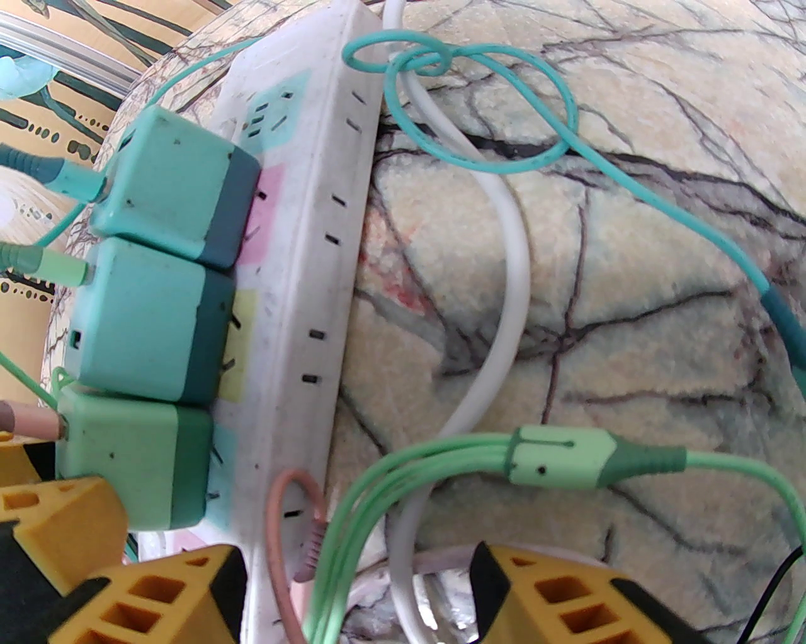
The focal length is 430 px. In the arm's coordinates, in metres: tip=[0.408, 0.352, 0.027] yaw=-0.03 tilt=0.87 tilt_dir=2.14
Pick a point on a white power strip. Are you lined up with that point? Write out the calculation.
White power strip: at (292, 104)
Spot straight below the gripper: (412, 518)
Gap right in the image ≈ -0.030 m
Gap up in the image ≈ 0.132 m
Image right, in the arm's axes = (cos(yaw), sin(yaw)) = (cos(-0.03), sin(-0.03)) = (1.000, -0.030)
Image up, in the arm's axes = (-sin(yaw), cos(yaw)) = (0.030, 1.000)
Move = gap right × image right + gap up × image up = -0.030 × (1.000, -0.030) + 0.132 × (0.030, 1.000) = (-0.026, 0.133) m
Target = tip + move = (0.408, 0.352) + (-0.026, 0.133) = (0.382, 0.485) m
Distance to move = √((-0.026)² + 0.133²) = 0.136 m
Lined up (within 0.02 m)? 0.136 ≥ 0.02, so no
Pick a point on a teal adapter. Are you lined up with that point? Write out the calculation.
Teal adapter: at (149, 322)
Spot straight below the gripper: (412, 518)
Gap right in the image ≈ -0.052 m
Gap up in the image ≈ 0.051 m
Image right, in the arm's axes = (cos(yaw), sin(yaw)) = (cos(-0.03), sin(-0.03)) = (1.000, -0.030)
Image up, in the arm's axes = (-sin(yaw), cos(yaw)) = (0.030, 1.000)
Move = gap right × image right + gap up × image up = -0.052 × (1.000, -0.030) + 0.051 × (0.030, 1.000) = (-0.050, 0.053) m
Target = tip + move = (0.408, 0.352) + (-0.050, 0.053) = (0.358, 0.405) m
Distance to move = √((-0.050)² + 0.053²) = 0.073 m
Lined up (within 0.02 m)? 0.073 ≥ 0.02, so no
